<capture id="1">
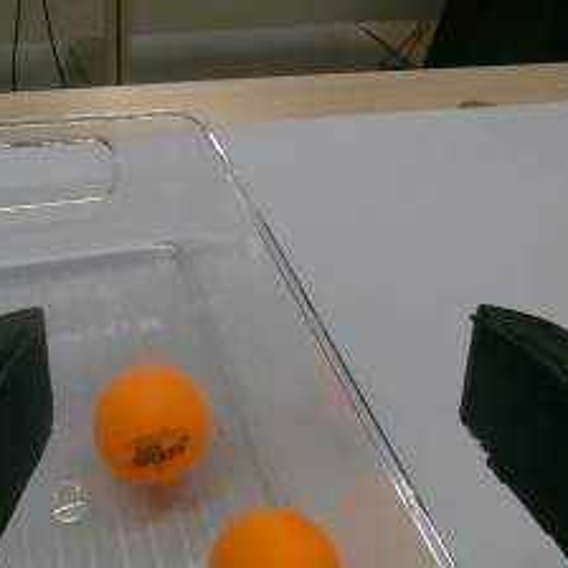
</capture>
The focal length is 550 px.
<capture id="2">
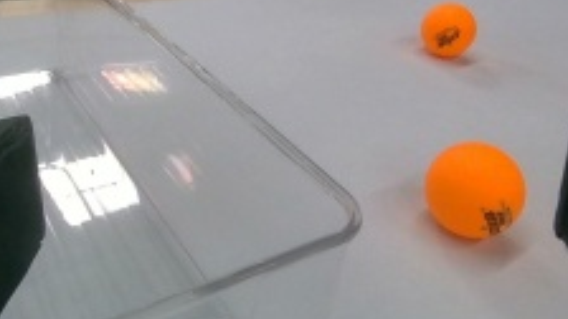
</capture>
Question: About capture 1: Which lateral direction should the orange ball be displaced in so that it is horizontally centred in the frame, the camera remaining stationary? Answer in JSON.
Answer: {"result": "right"}

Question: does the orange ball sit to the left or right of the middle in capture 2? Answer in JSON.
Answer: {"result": "right"}

